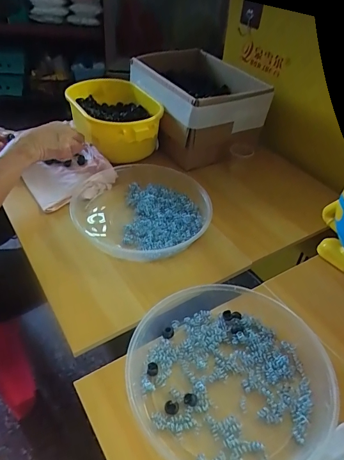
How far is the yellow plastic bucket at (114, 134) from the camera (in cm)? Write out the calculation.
Endpoints: (71, 112), (163, 112)
Real size ≈ 20.9 cm
Size in pixels = 163 - 71 = 92 px
Focal length ≈ 360 px
Depth = focal length × real size / size in pixels = 360 × 20.9 / 92 = 81.8 cm
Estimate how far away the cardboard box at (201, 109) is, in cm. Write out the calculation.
Endpoints: (137, 86), (271, 86)
Real size ≈ 30.8 cm
Size in pixels = 271 - 137 = 134 px
Depth = focal length × real size / size in pixels = 360 × 30.8 / 134 = 82.7 cm
